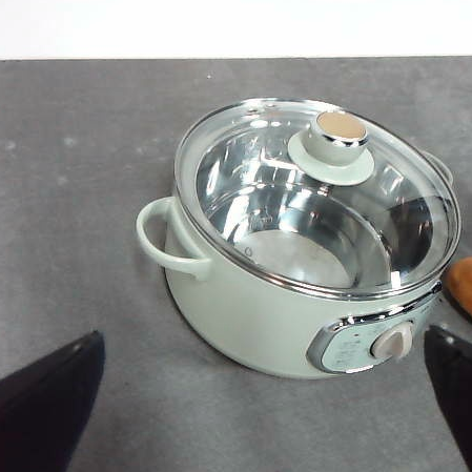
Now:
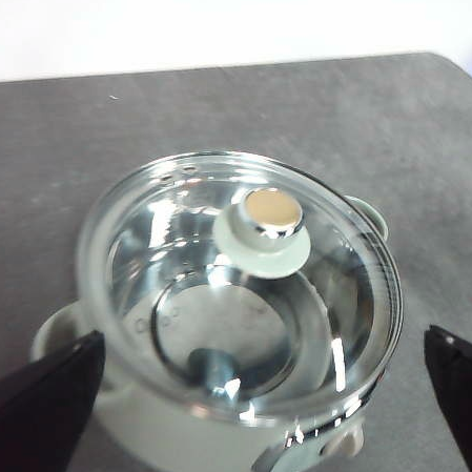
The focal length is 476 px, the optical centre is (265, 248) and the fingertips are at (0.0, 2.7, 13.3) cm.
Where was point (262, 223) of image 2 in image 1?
[332, 135]
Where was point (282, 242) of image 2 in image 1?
[348, 154]
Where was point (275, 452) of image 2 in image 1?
[328, 333]
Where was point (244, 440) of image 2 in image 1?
[302, 315]
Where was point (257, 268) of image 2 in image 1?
[325, 176]
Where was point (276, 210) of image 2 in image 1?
[345, 127]
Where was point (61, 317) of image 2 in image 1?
[157, 207]
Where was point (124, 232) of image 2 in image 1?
[215, 161]
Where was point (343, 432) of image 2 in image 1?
[393, 329]
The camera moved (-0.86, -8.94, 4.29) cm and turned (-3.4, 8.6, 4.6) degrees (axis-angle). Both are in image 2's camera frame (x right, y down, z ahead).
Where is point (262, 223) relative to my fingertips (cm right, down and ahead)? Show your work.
Match in image 1: (332, 135)
Lens distortion: small
Corrected for the turn = (332, 135) rotated by (3.4, -8.6, -4.6) degrees = (250, 104)
Shift in y = 104 - 223 = -119 px
Pixels from centre = 104 - 248 = -144 px
Depth = (focal length * move down - pixels from centre * move ahead) / shift = (476 * (-8.94) - (-144) * 4.29) / (-119) = (-4255.44 - (-617.76)) / (-119) = -3637.68 / (-119) = 30.6 cm
Right of the camera = (x - centre x) * depth / focal length = (262 - 265) * 30.6 / 476 = -0.2 cm
Down from the camera = (y - centre y) * depth / focal length = (223 - 248) * 30.6 / 476 = -1.6 cm
Offset = (right, down, depth) - fingertips = (-0.2, -1.6, 30.6) - (0.0, 2.7, 13.3) = (-0.2, -4.3, 17.3) cm
Between the fingers? no
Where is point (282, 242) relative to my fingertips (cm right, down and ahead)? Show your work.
Match in image 1: (348, 154)
Lens distortion: small
Corrected for the turn = (348, 154) rotated by (3.4, -8.6, -4.6) degrees = (268, 122)
Shift in y = 122 - 242 = -120 px
Pixels from centre = 122 - 248 = -126 px
Depth = (focal length * move down - pixels from centre * move ahead) / shift = (476 * (-8.94) - (-126) * 4.29) / (-120) = (-4255.44 - (-540.54)) / (-120) = -3714.9 / (-120) = 31.0 cm
Right of the camera = (x - centre x) * depth / focal length = (282 - 265) * 31.0 / 476 = 1.1 cm
Down from the camera = (y - centre y) * depth / focal length = (242 - 248) * 31.0 / 476 = -0.4 cm
Offset = (right, down, depth) - fingertips = (1.1, -0.4, 31.0) - (0.0, 2.7, 13.3) = (1.1, -3.1, 17.7) cm
Between the fingers? no
